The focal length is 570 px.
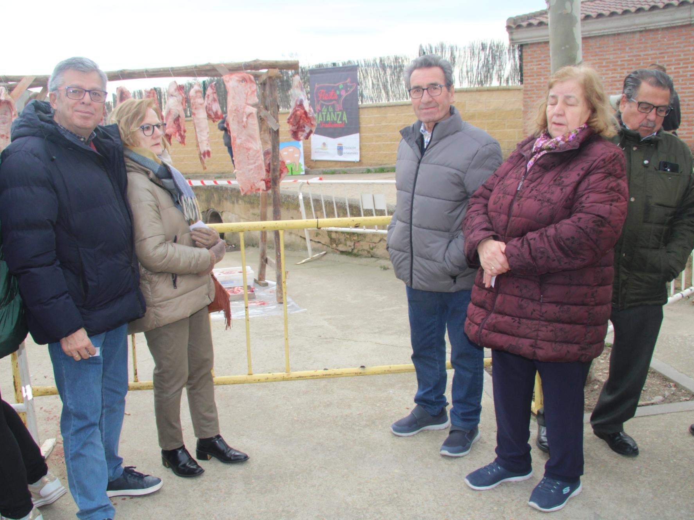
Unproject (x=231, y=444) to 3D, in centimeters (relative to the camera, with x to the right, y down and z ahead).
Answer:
(-64, 102, 317)

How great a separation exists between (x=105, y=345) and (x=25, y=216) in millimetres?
693

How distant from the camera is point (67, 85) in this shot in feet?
7.36

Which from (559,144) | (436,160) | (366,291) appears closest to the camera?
(559,144)

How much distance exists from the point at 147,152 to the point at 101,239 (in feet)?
1.82

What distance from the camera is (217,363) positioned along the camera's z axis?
449cm

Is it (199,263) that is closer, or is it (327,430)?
(199,263)

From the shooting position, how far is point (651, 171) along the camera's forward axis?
2.73 meters

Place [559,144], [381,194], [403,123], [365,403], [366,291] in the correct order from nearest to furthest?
[559,144] → [365,403] → [366,291] → [381,194] → [403,123]

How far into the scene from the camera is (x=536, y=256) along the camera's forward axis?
88.9 inches

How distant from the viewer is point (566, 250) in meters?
2.21

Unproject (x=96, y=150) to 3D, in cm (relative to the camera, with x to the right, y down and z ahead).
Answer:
(-106, -46, 242)

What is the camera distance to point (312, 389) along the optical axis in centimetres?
382

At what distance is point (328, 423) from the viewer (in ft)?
11.0

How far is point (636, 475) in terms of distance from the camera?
2.75m

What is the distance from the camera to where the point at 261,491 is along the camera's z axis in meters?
2.72

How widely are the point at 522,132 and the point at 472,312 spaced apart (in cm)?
1360

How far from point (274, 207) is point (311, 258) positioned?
2.29 metres

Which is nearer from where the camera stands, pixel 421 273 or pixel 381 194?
pixel 421 273

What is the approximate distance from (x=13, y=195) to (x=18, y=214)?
8cm

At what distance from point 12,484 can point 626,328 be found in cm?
286

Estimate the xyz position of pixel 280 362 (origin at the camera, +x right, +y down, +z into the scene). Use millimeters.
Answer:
(-523, 805, 4509)
